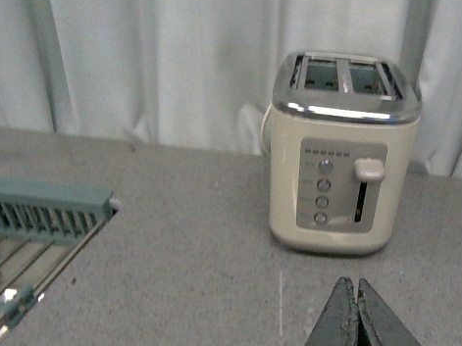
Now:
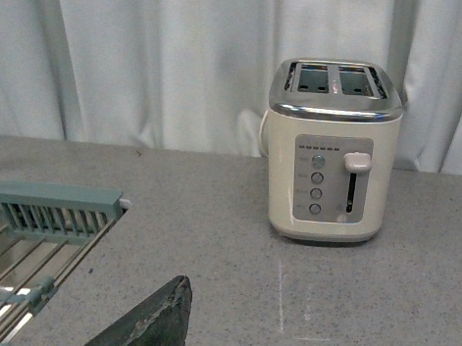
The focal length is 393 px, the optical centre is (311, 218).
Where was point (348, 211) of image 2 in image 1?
[356, 221]
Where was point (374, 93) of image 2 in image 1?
[388, 92]
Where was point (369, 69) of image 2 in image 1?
[381, 65]
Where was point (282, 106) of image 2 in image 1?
[288, 105]
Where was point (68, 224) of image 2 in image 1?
[54, 224]
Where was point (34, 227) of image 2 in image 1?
[18, 227]
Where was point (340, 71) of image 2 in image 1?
[351, 66]
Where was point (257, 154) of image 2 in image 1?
[258, 152]
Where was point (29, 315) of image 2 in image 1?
[5, 328]
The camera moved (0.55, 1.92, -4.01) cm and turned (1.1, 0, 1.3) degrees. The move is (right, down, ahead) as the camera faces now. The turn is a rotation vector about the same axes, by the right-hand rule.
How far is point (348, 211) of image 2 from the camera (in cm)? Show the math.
Same point in image 1: (356, 221)
Lens distortion: small
Corrected for the turn = (356, 221) rotated by (-1.1, 0, -1.3) degrees = (356, 228)
Shift in y = 228 - 211 = 17 px
Pixels from centre = 228 - 218 = 10 px
Depth = (focal length * move down - pixels from centre * move ahead) / shift = (393 * 1.92 - 10 * (-4.01)) / 17 = (754.56 - (-40.1)) / 17 = 794.66 / 17 = 46.7 cm
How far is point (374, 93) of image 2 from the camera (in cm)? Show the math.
Same point in image 1: (388, 92)
Lens distortion: small
Corrected for the turn = (388, 92) rotated by (-1.1, 0, -1.3) degrees = (385, 99)
Shift in x = 385 - 374 = 11 px
Pixels from centre = 385 - 311 = 74 px
Depth = (focal length * move right - pixels from centre * move ahead) / shift = (393 * 0.55 - 74 * (-4.01)) / 11 = (216.15 - (-296.74)) / 11 = 512.89 / 11 = 46.6 cm
